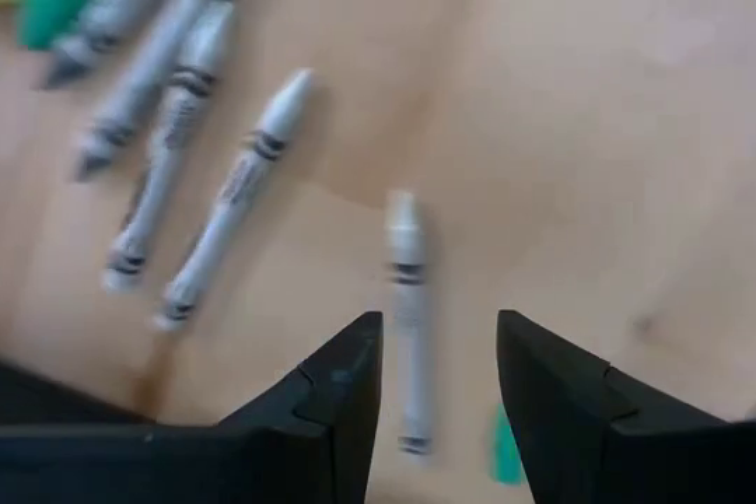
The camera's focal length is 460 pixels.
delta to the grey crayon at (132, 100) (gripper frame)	left: 86 mm, up: 53 mm, forward: 38 mm
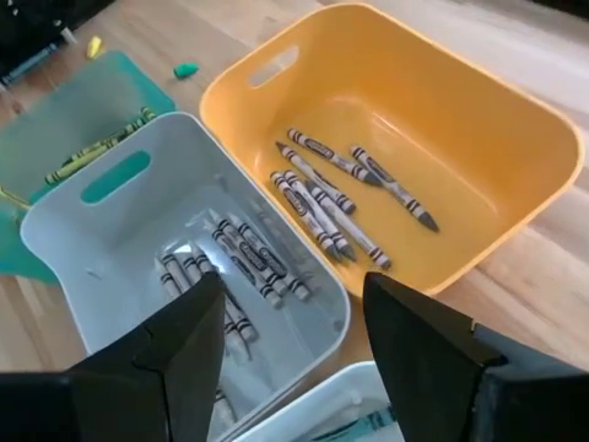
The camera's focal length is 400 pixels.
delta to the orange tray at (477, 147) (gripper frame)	right: 130 mm, up: 9 mm, forward: 165 mm
